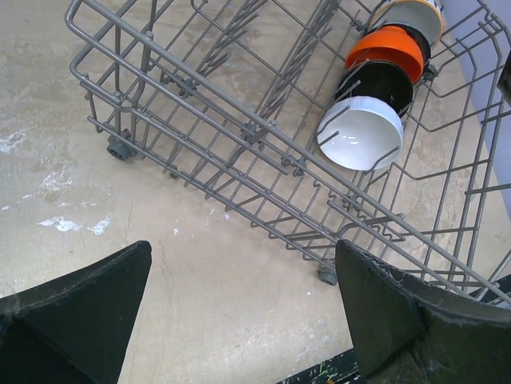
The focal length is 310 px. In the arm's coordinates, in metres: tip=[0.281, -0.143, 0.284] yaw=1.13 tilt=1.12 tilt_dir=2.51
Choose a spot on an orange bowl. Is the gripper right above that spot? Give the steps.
Orange bowl: at (389, 44)
Spot straight below the gripper: (173, 264)
Offset right in the picture ~ 0.251 m
Offset up in the picture ~ 0.294 m
Picture right, in the arm's axes = (cos(yaw), sin(yaw)) = (cos(1.13), sin(1.13)) = (0.427, 0.904)
Picture up, in the arm's axes = (-sin(yaw), cos(yaw)) = (-0.904, 0.427)
Move = offset right * picture right + offset up * picture up = 0.251 * (0.427, 0.904) + 0.294 * (-0.904, 0.427) = (-0.159, 0.352) m
Goal = tip + move = (0.281, -0.143) + (-0.159, 0.352) = (0.122, 0.209) m
Distance to move = sqrt((-0.159)**2 + 0.352**2) = 0.386 m
Lined up (within 0.02 m)? 0.386 >= 0.02, so no
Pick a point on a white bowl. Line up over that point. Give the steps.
White bowl: at (370, 128)
Spot straight below the gripper: (173, 264)
Offset right in the picture ~ 0.232 m
Offset up in the picture ~ 0.178 m
Picture right, in the arm's axes = (cos(yaw), sin(yaw)) = (cos(1.13), sin(1.13)) = (0.427, 0.904)
Picture up, in the arm's axes = (-sin(yaw), cos(yaw)) = (-0.904, 0.427)
Move = offset right * picture right + offset up * picture up = 0.232 * (0.427, 0.904) + 0.178 * (-0.904, 0.427) = (-0.062, 0.286) m
Goal = tip + move = (0.281, -0.143) + (-0.062, 0.286) = (0.219, 0.143) m
Distance to move = sqrt((-0.062)**2 + 0.286**2) = 0.293 m
Lined up to begin with (within 0.02 m)? 0.293 >= 0.02, so no
